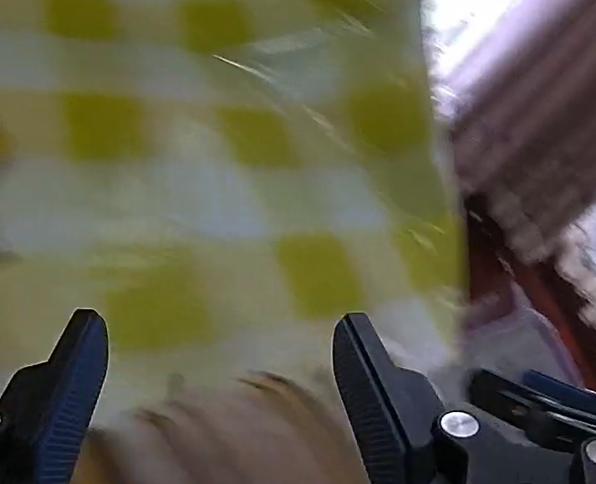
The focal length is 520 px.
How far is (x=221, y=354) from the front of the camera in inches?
9.81

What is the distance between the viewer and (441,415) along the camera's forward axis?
0.273 feet

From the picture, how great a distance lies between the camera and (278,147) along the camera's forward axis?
36.0cm

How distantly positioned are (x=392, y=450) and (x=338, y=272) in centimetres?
24.8

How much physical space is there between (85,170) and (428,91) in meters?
0.262

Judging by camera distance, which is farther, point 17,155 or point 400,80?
point 400,80

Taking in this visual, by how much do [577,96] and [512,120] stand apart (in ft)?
1.091

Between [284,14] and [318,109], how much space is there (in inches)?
3.32

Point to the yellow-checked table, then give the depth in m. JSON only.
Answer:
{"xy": [142, 28], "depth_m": 0.347}

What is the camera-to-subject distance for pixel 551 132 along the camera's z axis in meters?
1.492

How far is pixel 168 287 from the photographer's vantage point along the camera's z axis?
25.1cm

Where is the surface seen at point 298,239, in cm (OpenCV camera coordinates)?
(0.0, -0.1, 32.1)

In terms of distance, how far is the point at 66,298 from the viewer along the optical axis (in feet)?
0.709

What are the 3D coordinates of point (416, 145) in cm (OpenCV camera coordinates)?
(9.3, -7.3, 38.8)

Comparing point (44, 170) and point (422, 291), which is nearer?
point (44, 170)

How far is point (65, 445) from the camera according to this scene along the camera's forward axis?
7.9 cm

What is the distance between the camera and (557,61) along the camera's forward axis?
1.061 meters

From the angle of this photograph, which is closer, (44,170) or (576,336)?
(44,170)
